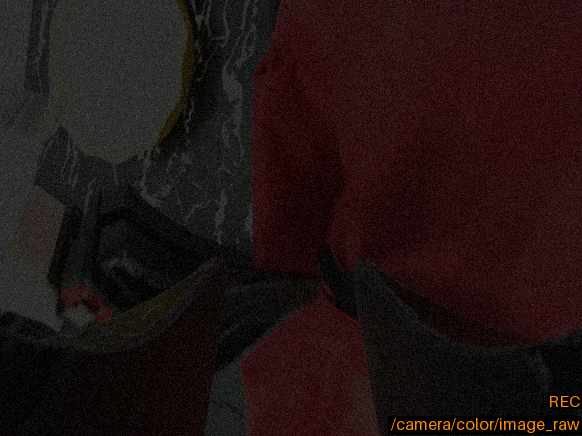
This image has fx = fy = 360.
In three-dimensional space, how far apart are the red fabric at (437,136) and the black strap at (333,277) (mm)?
78

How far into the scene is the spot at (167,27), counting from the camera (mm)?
296

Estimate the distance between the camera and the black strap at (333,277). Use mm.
168

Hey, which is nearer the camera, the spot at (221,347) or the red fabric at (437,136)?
red fabric at (437,136)

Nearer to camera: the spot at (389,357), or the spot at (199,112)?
spot at (389,357)

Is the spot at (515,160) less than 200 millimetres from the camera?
Yes.

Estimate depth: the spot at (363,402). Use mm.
220

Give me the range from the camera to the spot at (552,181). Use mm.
136

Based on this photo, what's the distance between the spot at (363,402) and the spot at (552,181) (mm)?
164

